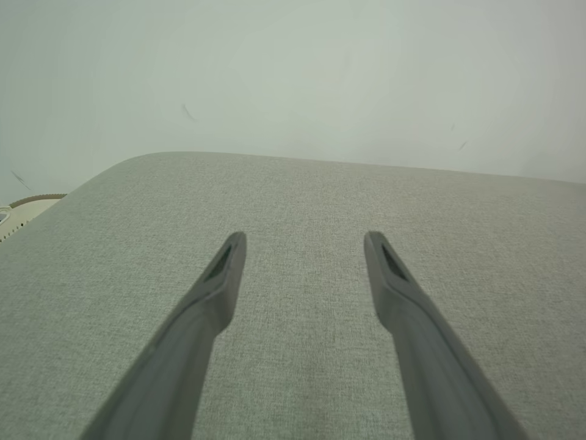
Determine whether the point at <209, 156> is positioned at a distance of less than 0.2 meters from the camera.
no
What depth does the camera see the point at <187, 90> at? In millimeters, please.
560 millimeters
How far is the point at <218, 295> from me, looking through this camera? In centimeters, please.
8.1 centimeters
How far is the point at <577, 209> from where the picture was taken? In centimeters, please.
34.1 centimeters
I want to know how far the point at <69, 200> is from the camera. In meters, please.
0.342 meters
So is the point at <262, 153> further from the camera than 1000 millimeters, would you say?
no
